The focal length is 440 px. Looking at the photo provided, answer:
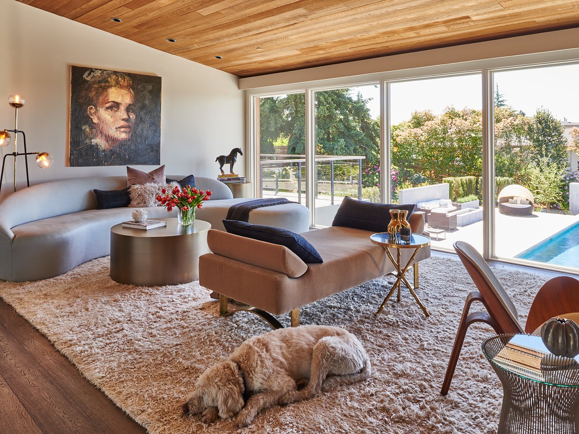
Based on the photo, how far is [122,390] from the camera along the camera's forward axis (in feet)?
7.10

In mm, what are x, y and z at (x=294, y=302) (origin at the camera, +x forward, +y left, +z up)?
(2760, -29, -540)

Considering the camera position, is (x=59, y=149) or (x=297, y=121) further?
(x=297, y=121)

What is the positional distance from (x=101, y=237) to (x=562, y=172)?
4.94 metres

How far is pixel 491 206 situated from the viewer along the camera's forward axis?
5074mm

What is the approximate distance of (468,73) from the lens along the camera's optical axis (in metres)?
5.10

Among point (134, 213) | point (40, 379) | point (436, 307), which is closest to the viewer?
point (40, 379)

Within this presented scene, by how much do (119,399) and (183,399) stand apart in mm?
306

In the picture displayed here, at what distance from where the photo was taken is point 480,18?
166 inches

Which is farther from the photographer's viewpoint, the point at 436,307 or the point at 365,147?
the point at 365,147

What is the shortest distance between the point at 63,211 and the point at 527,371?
4.98 m

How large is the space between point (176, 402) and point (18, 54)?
4725 mm

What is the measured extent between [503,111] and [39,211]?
5.20 metres

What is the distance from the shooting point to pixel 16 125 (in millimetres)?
4940

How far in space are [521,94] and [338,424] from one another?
4.24 metres

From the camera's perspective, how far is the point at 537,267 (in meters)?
4.76

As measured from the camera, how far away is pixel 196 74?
22.4 feet

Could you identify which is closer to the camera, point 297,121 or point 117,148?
point 117,148

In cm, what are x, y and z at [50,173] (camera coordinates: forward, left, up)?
(529, 294, 53)

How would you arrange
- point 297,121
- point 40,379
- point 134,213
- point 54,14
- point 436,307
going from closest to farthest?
point 40,379 < point 436,307 < point 134,213 < point 54,14 < point 297,121

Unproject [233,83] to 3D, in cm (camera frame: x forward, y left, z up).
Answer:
(747, 95, 229)

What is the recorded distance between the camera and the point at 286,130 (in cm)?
720

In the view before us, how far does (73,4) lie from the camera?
4741 mm
